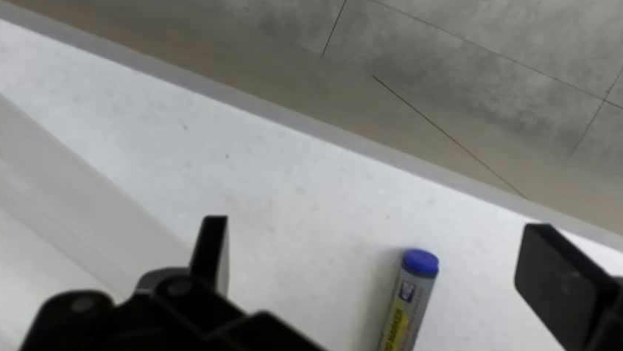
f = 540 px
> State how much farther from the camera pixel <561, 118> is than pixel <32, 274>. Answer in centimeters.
99.8 centimeters
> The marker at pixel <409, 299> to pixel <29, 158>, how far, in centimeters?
19.9 centimeters
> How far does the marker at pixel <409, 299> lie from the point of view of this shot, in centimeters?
27.7 centimeters
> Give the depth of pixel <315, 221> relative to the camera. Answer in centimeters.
27.7 centimeters
